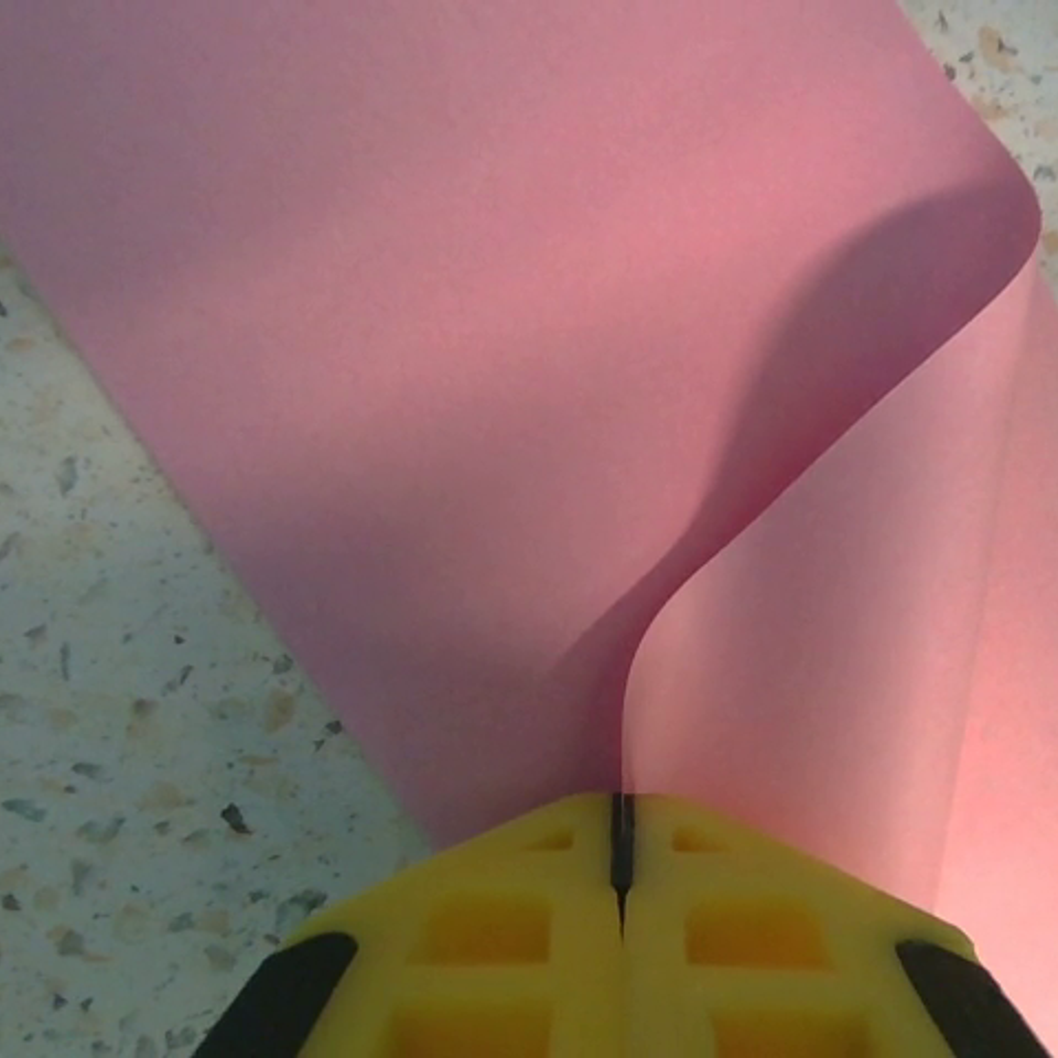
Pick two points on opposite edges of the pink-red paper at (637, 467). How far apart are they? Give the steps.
Actual size ≈ 9.9 cm
Opposite edges: (324, 691), (1027, 189)
Size in the image = √((1027 − 324)² + (691 − 189)²) = 864 px
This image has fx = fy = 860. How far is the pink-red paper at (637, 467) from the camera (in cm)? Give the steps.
Distance = focal length × actual size ÷ size in the image = 860 × 9.9 ÷ 864 = 9.9 cm
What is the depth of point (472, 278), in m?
0.091
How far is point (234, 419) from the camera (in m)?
0.088
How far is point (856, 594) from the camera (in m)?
0.094
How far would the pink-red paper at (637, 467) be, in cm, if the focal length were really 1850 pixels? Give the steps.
Distance = focal length × actual size ÷ size in the image = 1850 × 9.9 ÷ 864 = 21.2 cm
